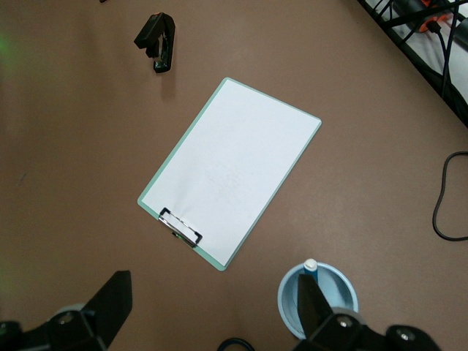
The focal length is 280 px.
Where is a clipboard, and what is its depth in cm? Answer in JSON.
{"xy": [213, 186], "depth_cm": 50.9}
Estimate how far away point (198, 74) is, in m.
0.601
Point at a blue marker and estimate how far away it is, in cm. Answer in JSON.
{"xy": [311, 266], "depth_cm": 33.0}
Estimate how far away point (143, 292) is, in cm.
48.9
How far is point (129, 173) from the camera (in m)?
0.574
